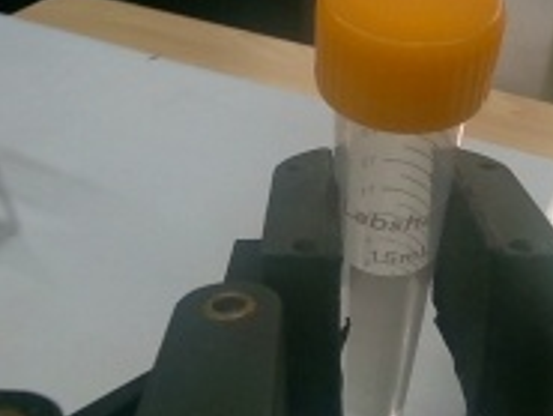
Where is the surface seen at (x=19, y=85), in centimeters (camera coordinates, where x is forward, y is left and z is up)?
(47.3, 17.8, 8.6)

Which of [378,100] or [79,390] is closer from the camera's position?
[378,100]

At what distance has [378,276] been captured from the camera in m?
0.087

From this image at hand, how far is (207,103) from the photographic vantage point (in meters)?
0.445

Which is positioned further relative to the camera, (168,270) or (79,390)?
(168,270)

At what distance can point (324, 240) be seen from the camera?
0.079 meters

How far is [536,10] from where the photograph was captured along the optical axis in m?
2.162

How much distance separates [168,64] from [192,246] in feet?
0.652

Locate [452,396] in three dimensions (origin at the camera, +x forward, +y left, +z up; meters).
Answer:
(0.260, -0.073, -0.077)

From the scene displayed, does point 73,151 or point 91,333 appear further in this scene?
point 73,151

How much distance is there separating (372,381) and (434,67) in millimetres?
63

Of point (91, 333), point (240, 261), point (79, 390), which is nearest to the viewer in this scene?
point (240, 261)

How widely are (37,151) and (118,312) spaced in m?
0.150

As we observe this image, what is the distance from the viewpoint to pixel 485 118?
0.449 m

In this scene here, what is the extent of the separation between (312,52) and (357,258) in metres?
0.472

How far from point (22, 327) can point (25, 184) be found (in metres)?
0.110

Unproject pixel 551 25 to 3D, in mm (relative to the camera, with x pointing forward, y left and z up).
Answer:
(2076, -913, 605)

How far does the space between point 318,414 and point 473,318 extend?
23 mm

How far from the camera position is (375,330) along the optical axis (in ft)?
0.312

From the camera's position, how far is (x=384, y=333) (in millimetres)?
96

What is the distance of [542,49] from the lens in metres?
1.941

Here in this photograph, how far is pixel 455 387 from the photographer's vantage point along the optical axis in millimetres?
263

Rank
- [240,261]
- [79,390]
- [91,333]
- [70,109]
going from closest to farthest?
1. [240,261]
2. [79,390]
3. [91,333]
4. [70,109]
